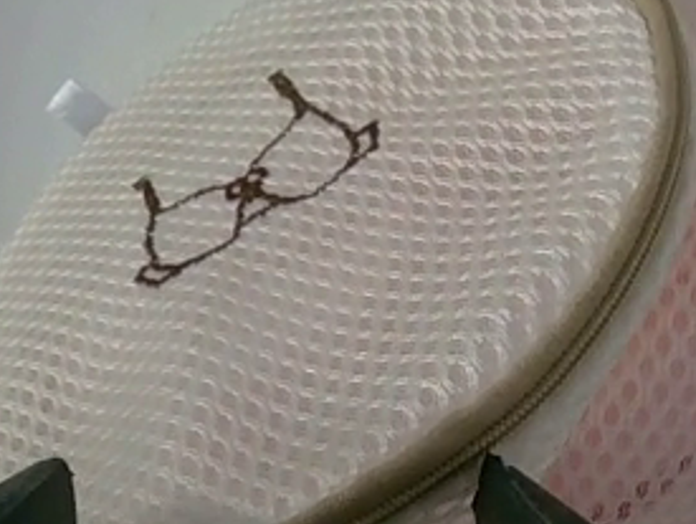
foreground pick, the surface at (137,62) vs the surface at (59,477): surface at (59,477)
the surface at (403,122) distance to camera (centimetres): 18
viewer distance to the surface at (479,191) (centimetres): 16
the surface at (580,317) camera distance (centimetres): 14
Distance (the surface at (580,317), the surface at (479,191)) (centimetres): 3
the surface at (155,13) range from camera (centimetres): 52
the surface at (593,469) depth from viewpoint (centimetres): 15
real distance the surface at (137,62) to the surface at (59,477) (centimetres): 42
